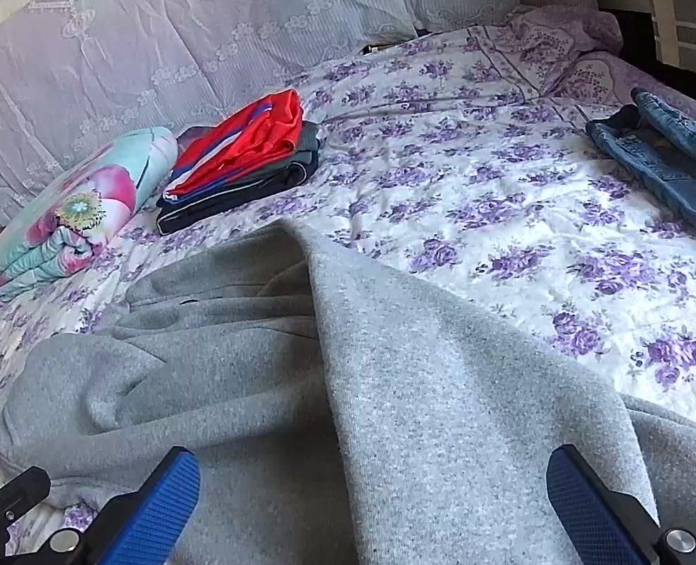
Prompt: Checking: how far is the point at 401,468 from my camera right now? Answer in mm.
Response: 158

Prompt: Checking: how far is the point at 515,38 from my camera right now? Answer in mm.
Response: 739

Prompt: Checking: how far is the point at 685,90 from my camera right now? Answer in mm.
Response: 516

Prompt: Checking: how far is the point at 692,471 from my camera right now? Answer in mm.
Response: 131

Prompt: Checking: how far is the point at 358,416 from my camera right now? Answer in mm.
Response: 173

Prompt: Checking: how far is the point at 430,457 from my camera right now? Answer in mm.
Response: 163

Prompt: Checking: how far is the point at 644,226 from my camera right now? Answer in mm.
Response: 325

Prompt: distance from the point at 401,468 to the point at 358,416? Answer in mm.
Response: 29

